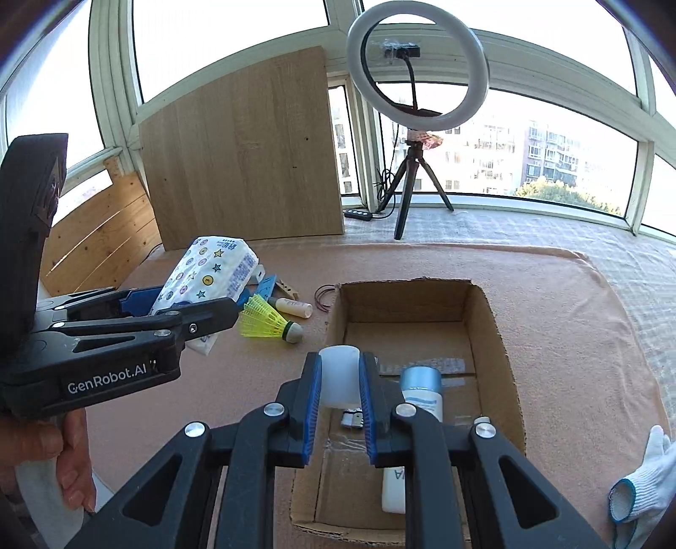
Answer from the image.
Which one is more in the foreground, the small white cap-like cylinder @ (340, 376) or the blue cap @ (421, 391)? small white cap-like cylinder
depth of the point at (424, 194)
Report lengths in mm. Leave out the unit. 597
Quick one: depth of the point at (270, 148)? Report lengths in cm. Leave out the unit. 46.3
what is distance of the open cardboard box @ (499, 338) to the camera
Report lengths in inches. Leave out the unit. 8.4
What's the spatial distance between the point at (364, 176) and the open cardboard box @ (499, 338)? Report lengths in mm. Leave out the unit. 473
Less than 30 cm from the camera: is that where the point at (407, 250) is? no
